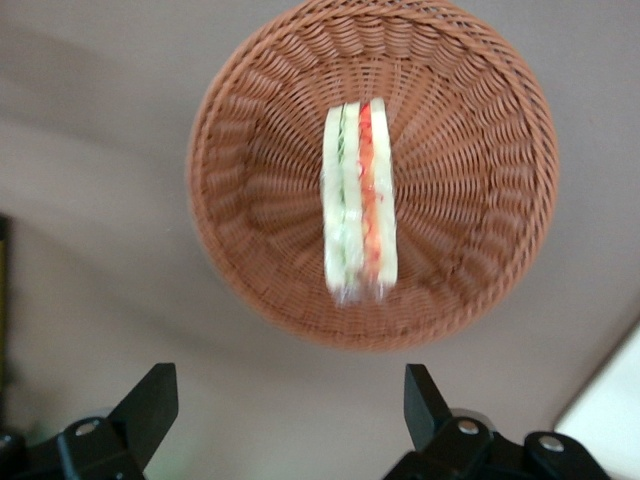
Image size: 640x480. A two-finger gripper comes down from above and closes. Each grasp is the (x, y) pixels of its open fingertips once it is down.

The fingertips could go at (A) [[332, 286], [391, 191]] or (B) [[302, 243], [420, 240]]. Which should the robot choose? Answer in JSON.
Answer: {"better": "B", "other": "slips"}

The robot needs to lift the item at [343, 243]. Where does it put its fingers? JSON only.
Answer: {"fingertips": [[311, 228], [408, 221]]}

